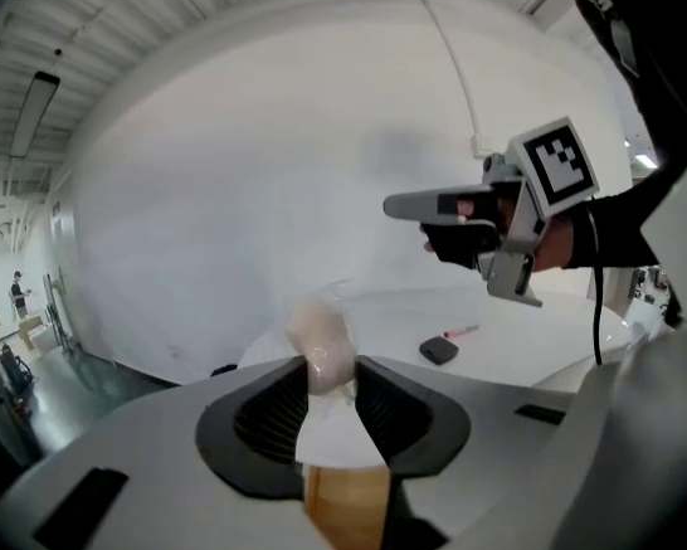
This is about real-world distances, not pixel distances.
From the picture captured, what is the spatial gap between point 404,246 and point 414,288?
0.186m

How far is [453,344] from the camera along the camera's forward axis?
38.7cm

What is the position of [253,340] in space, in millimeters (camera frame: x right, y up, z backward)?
(-438, -327, -854)

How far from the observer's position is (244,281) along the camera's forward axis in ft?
2.538

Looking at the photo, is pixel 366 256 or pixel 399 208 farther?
pixel 366 256

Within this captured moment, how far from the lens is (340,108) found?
582mm

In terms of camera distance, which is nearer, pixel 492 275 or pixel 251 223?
pixel 492 275

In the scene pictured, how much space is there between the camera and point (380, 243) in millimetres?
721

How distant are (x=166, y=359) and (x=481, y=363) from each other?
1.657 meters

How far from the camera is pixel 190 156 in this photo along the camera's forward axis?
24.54 inches

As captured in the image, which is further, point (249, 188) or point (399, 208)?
point (249, 188)

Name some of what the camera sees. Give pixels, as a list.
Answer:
- drawer (349,516)
- table (536,353)

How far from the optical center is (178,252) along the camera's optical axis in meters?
0.745

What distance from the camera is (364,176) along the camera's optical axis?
65.6 centimetres

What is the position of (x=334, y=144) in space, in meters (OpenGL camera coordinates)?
(-0.030, 0.493, -0.623)

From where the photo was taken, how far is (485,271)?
0.564ft

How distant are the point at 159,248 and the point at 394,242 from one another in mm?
1167

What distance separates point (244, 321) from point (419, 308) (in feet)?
2.495
